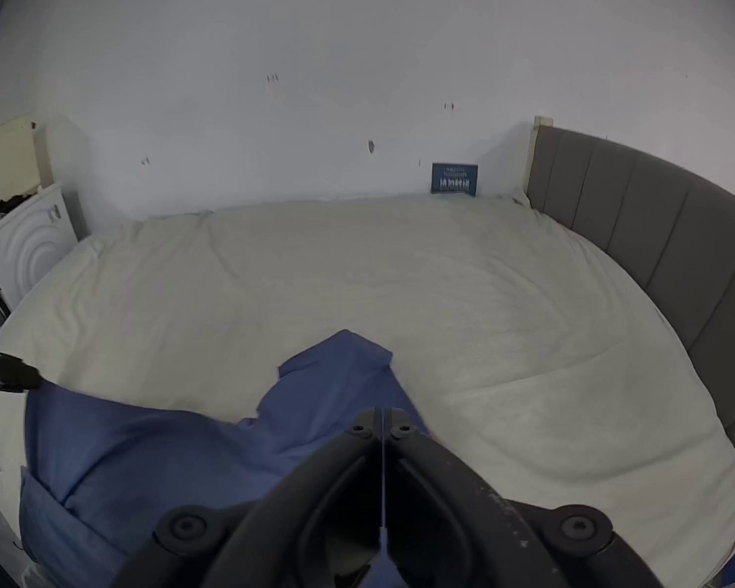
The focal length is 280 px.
Which is farther out, pixel (367,343) or pixel (256,227)? Format: JSON -> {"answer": "pixel (256,227)"}
So which is further, pixel (484,364) or pixel (327,267)? Format: JSON -> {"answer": "pixel (327,267)"}
the depth at pixel (585,142)? Report lengths in inches. Format: JSON -> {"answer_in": 20.0}
